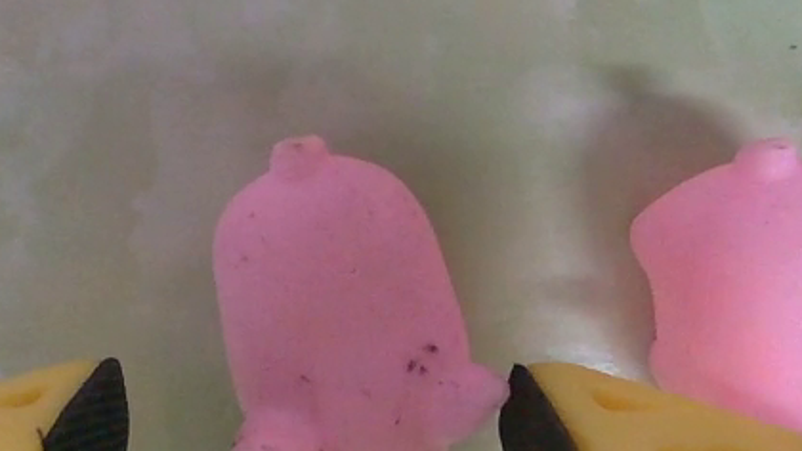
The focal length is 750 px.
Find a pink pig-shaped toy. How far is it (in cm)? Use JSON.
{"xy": [342, 348], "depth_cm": 8.8}
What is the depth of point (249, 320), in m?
0.092
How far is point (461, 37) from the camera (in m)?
0.114
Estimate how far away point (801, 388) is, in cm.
9.0
